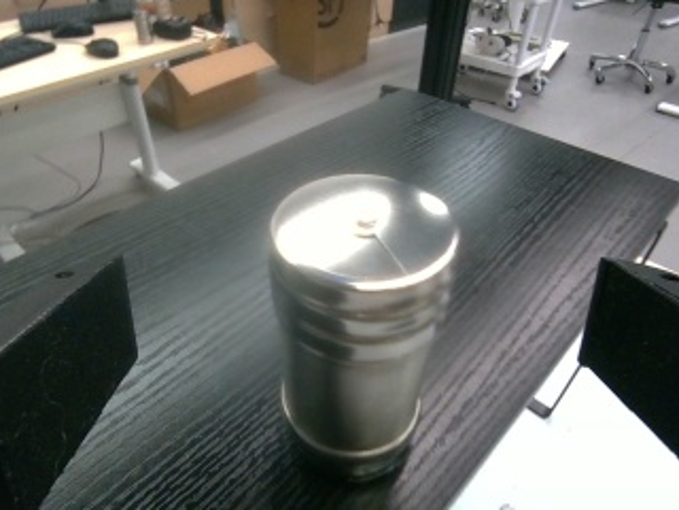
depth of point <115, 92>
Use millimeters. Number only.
1538

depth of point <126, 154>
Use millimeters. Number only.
2006

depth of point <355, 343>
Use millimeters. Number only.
95

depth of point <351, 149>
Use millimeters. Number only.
287

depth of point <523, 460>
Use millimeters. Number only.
367

